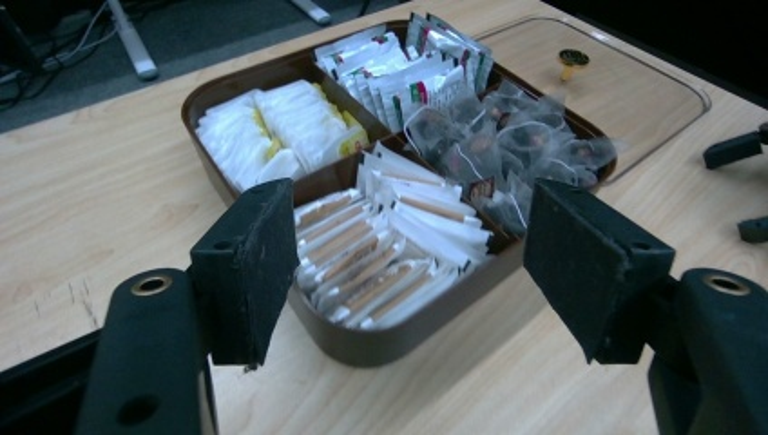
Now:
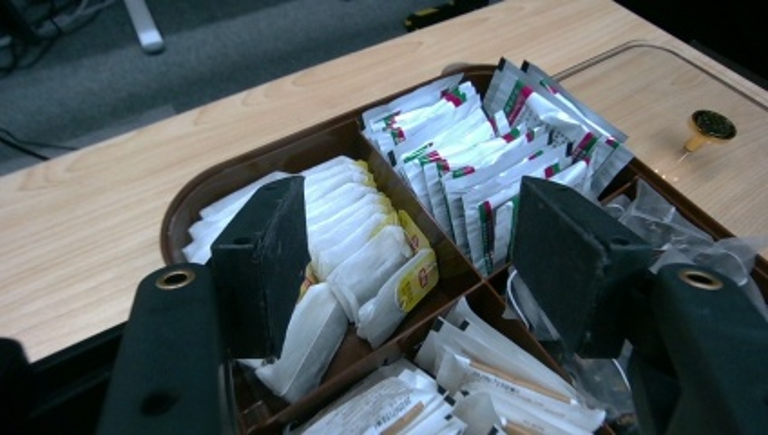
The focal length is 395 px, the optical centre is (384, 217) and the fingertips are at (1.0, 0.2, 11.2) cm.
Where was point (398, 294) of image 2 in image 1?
[339, 153]
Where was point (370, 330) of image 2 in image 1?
[319, 169]
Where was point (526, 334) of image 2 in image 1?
[417, 157]
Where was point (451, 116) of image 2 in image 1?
[377, 50]
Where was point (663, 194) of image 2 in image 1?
[517, 85]
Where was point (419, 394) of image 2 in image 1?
[349, 196]
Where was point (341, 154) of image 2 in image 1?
[301, 78]
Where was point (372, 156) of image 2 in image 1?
[324, 80]
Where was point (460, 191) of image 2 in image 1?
[379, 87]
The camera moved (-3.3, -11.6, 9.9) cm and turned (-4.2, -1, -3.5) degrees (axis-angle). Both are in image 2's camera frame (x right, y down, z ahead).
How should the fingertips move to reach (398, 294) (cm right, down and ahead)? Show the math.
Match in image 1: (339, 153)
Lens distortion: small
Without the rotation = (339, 153) rotated by (4.2, 1, 3.5) degrees = (350, 121)
Disparity in y = 121 - 294 = -173 px
Pixels from centre = 121 - 217 = -96 px
Depth = (focal length × move down - pixels from centre × move ahead) / disparity = (395 × (-11.6) - (-96) × 9.9) / (-173) = (-4582 - (-950.4)) / (-173) = -3631.6 / (-173) = 21.0 cm
Right of the camera = (x - centre x) × depth / focal length = (398 - 384) × 21.0 / 395 = 0.7 cm
Down from the camera = (y - centre y) × depth / focal length = (294 - 217) × 21.0 / 395 = 4.1 cm
From the fingertips = (right, down, depth) - fingertips = (0.7, 4.1, 21.0) - (1.0, 0.2, 11.2) = (-0.3, 3.9, 9.8) cm
Would the fingertips close on that exact spot? no
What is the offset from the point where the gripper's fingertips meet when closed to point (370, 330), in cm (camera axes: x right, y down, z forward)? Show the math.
Match in image 1: (319, 169)
Lens distortion: small
Without the rotation = (319, 169) rotated by (4.2, 1, 3.5) degrees = (329, 136)
Disparity in y = 136 - 330 = -194 px
Pixels from centre = 136 - 217 = -81 px
Depth = (focal length × move down - pixels from centre × move ahead) / disparity = (395 × (-11.6) - (-81) × 9.9) / (-194) = (-4582 - (-801.9)) / (-194) = -3780.1 / (-194) = 19.5 cm
Right of the camera = (x - centre x) × depth / focal length = (370 - 384) × 19.5 / 395 = -0.7 cm
Down from the camera = (y - centre y) × depth / focal length = (330 - 217) × 19.5 / 395 = 5.6 cm
From the fingertips = (right, down, depth) - fingertips = (-0.7, 5.6, 19.5) - (1.0, 0.2, 11.2) = (-1.7, 5.4, 8.3) cm
Would the fingertips close on that exact spot? no
